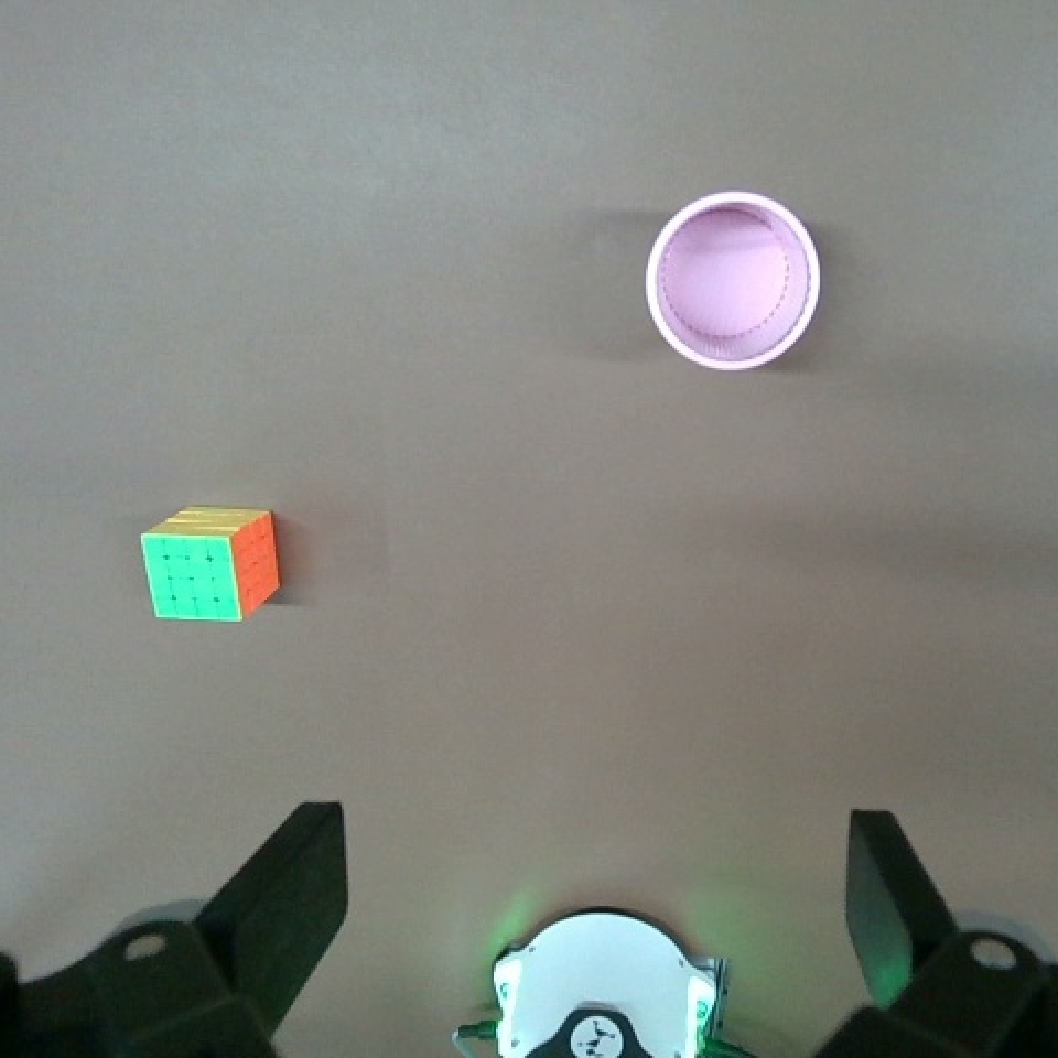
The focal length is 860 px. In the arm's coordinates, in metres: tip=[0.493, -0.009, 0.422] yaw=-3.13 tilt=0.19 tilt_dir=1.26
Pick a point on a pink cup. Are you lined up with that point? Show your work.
Pink cup: pixel (732, 281)
Where the gripper would land: (673, 460)
Gap right in the image ~ 0.038 m
Gap up in the image ~ 0.114 m
Image right, in the arm's axes = (cos(yaw), sin(yaw)) = (cos(-3.13), sin(-3.13)) = (-1.000, -0.012)
Image up, in the arm's axes = (-sin(yaw), cos(yaw)) = (0.012, -1.000)
Move = gap right * image right + gap up * image up = 0.038 * (-1.000, -0.012) + 0.114 * (0.012, -1.000) = (-0.037, -0.114) m
New position = tip + move = (0.493, -0.009) + (-0.037, -0.114) = (0.456, -0.123) m
Length of the move = sqrt((-0.037)**2 + (-0.114)**2) = 0.120 m
Lined up (within 0.02 m)? 0.120 >= 0.02, so no
